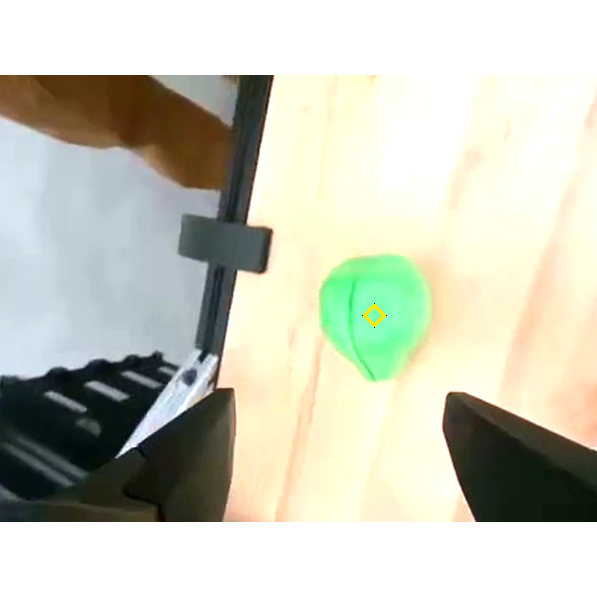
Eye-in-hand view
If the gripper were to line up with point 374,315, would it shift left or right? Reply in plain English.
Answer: Pretty sure it's right.
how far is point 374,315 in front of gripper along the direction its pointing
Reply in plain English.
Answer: 8.2 cm or so.
